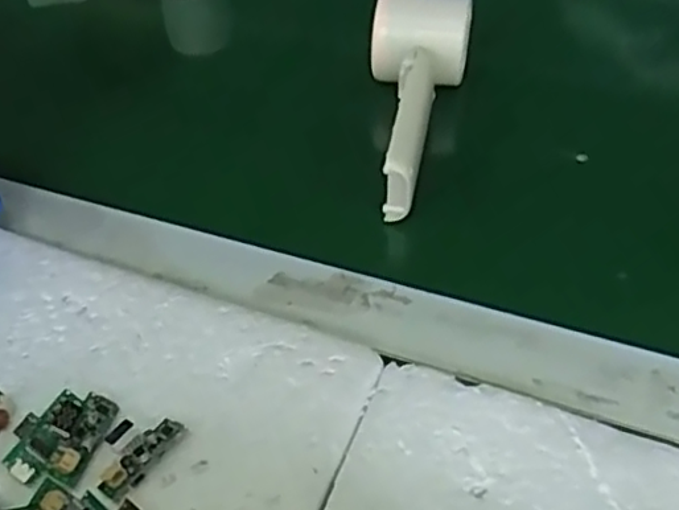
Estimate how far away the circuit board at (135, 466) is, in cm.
29.8
